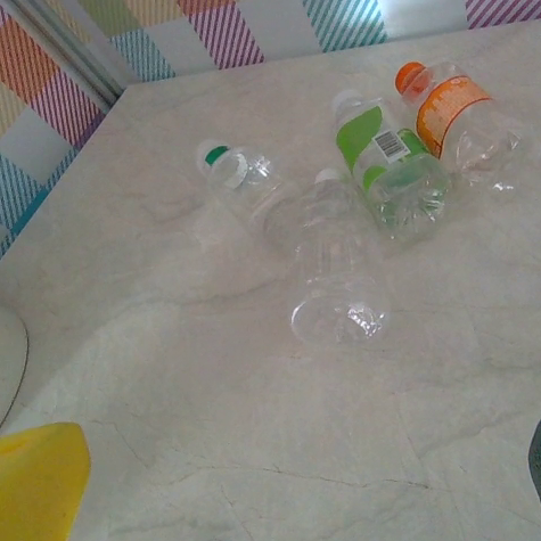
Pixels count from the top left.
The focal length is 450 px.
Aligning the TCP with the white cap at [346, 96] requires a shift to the right.
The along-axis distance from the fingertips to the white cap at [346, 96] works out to 36.4 cm.
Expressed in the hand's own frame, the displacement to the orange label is 10.9 cm to the right, 4.8 cm up and 28.2 cm forward.
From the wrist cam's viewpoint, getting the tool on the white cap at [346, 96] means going up.
